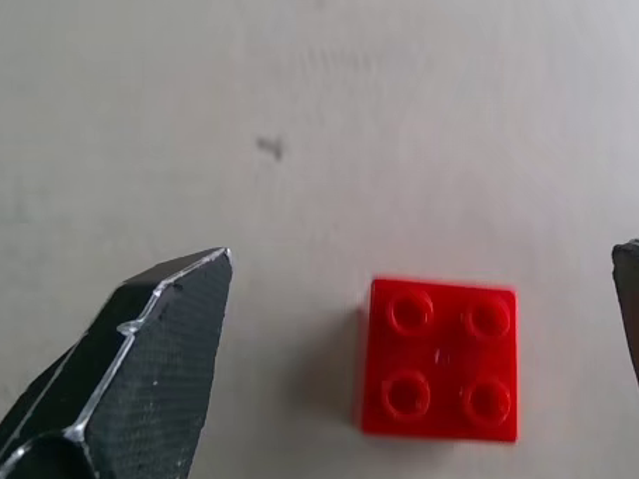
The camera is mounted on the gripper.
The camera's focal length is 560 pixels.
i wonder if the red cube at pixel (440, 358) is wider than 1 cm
Yes
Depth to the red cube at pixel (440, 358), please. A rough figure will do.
Estimated at 11 cm.
